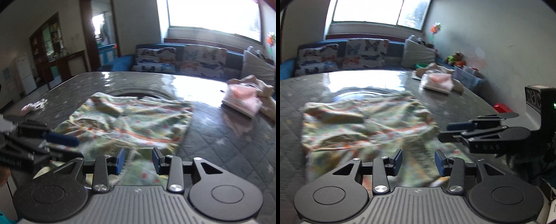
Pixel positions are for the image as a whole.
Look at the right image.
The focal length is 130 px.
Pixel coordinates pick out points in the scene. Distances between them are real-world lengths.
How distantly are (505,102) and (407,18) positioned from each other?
2655 millimetres

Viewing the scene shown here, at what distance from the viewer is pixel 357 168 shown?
0.250ft

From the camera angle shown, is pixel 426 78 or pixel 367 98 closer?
pixel 367 98

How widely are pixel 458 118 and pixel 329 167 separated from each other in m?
0.375

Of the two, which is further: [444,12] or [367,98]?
[444,12]

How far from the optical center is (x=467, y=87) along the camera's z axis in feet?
5.389

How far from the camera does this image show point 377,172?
0.077m

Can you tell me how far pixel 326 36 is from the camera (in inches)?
50.45

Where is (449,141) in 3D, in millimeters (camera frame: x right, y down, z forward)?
(49, 33, 200)

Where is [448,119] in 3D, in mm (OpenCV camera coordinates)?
(90, -6, 385)

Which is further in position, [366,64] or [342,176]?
[366,64]

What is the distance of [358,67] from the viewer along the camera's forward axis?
147.9cm

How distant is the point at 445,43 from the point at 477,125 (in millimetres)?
2477

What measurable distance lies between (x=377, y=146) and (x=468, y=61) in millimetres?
2115

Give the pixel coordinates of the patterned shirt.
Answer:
(362, 127)

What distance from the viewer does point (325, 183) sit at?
53 mm

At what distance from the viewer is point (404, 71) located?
2.122 ft

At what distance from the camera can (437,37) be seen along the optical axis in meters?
2.267
